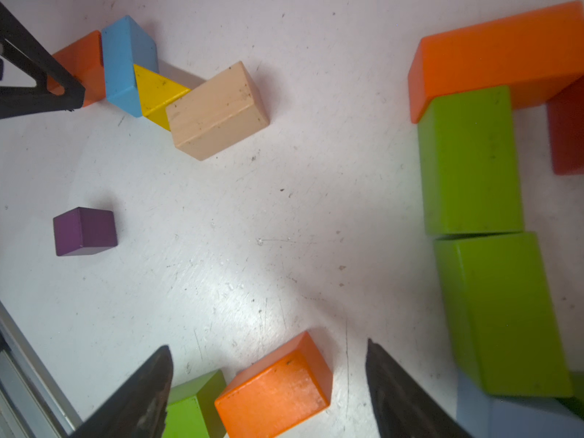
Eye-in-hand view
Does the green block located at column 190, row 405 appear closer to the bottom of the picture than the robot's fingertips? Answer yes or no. yes
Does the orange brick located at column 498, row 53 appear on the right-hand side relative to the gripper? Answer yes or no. yes
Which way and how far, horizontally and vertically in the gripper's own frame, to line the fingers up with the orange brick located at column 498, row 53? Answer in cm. right by 10.3cm / up by 10.1cm
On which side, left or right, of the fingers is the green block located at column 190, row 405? left
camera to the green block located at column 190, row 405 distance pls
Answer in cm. 14.5cm
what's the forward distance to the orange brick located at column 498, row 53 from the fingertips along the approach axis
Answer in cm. 7.1cm
